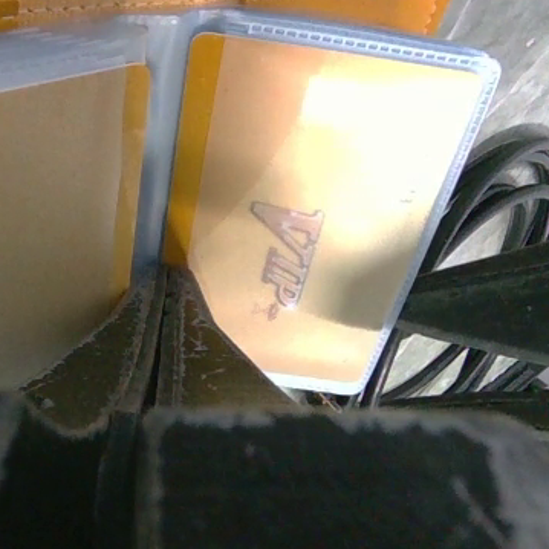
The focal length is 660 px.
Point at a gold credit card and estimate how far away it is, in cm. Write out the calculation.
Pixel: (321, 132)
Edges: (170, 197), (424, 234)
Size in pixels = √((424 − 170)² + (234 − 197)²) = 257 px
True size ≈ 5.3 cm
Depth = focal length × true size ÷ size in pixels = 660 × 5.3 ÷ 257 = 13.6 cm
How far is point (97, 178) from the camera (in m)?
0.107
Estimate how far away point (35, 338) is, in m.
0.114
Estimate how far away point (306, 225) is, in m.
0.136
